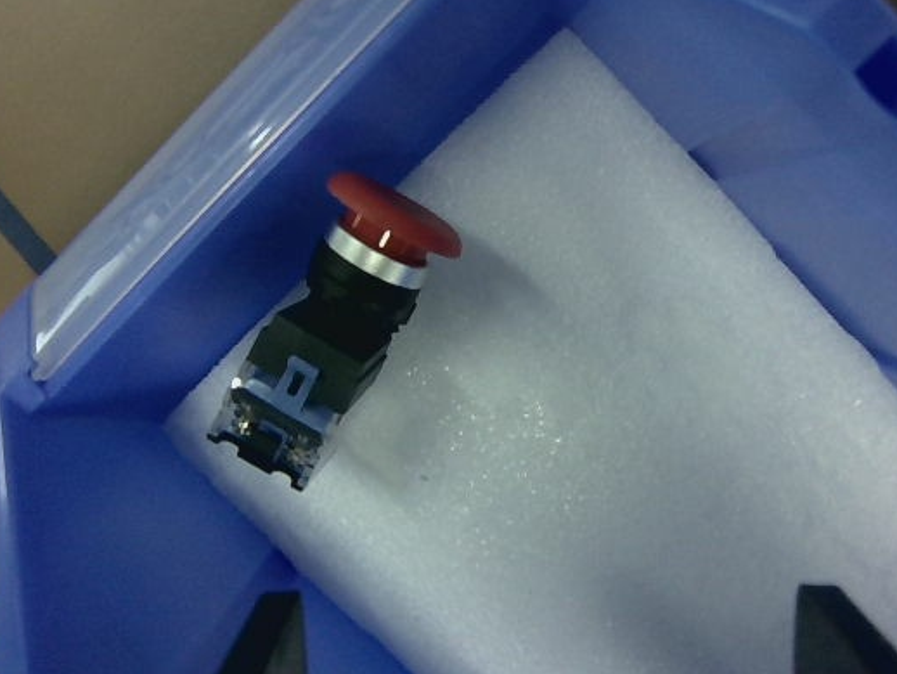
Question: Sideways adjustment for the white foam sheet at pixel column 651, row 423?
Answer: 4cm right.

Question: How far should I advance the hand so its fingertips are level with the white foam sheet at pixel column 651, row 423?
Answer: Approx. 8cm.

